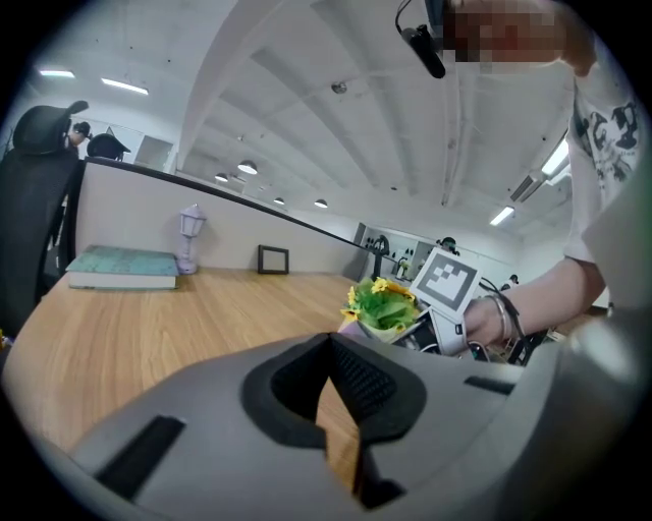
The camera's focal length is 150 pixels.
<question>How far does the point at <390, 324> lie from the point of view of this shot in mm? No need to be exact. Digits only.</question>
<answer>248</answer>
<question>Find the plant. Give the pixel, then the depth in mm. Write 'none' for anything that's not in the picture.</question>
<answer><384, 305>, 259 millimetres</answer>
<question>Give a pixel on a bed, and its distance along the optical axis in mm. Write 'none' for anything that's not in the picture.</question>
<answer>none</answer>
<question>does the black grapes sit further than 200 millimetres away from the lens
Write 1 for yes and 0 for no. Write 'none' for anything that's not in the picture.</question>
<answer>none</answer>
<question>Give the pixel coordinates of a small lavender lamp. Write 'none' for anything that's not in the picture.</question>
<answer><192, 236></answer>
